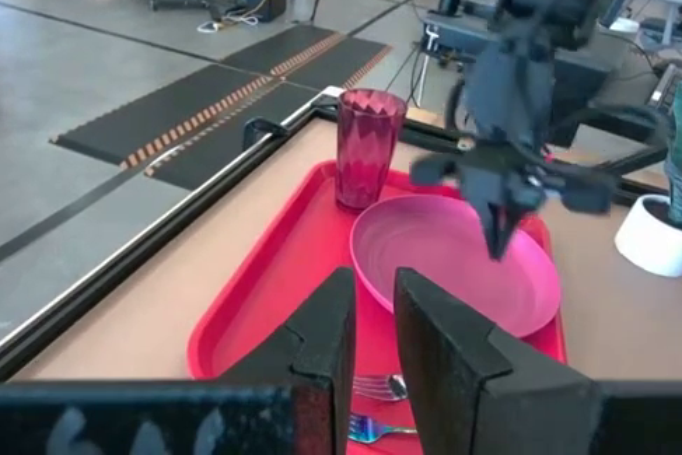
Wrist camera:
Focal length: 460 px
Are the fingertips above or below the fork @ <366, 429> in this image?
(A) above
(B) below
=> A
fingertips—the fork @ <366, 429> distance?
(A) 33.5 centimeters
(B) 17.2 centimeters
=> A
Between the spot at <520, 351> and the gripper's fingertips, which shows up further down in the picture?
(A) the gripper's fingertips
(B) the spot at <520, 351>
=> B
